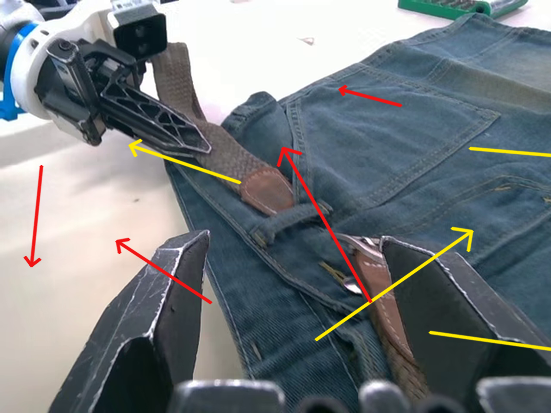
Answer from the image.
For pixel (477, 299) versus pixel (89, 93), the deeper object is pixel (89, 93).
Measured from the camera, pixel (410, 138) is twenty-six centimetres away.
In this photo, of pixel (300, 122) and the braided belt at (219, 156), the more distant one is pixel (300, 122).
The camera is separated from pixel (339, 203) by twenty-one centimetres.
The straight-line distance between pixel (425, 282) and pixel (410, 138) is twenty-one centimetres.
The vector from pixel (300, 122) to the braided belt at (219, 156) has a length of nine centimetres.
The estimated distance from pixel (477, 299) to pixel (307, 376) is nine centimetres.
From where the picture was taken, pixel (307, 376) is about fourteen centimetres away.
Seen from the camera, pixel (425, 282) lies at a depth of eight centimetres.
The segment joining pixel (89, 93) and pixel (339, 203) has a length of sixteen centimetres.
